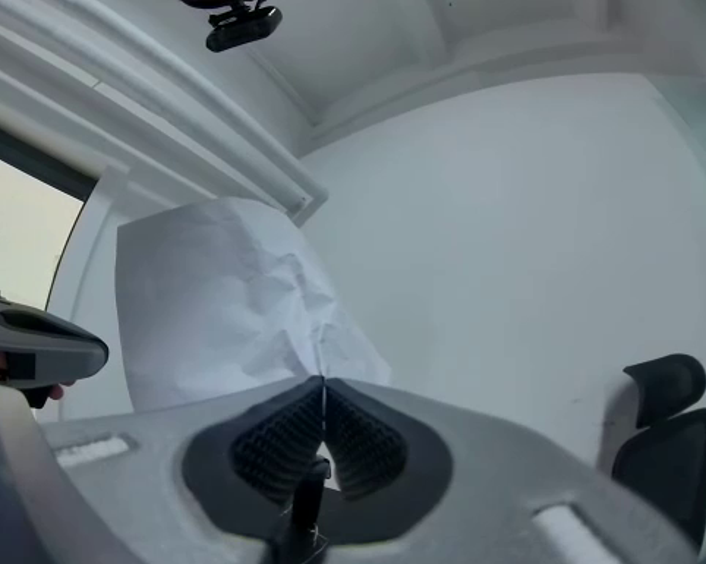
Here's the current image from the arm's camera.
Could you estimate how far pixel (129, 210) is from the camera?
Answer: 72 centimeters.
the camera and pixel (501, 110) less than 200 centimeters apart?
Answer: Yes.
Does the gap between the lens and pixel (155, 205) exceed 50 centimeters?
Answer: Yes.
I want to know how far pixel (129, 210) is from pixel (155, 205).
Answer: 14 centimeters.
Along the viewing direction, how far away is pixel (435, 339)?
Answer: 78 centimeters.
What distance is pixel (134, 201) from the camera at?
Answer: 74 centimeters.
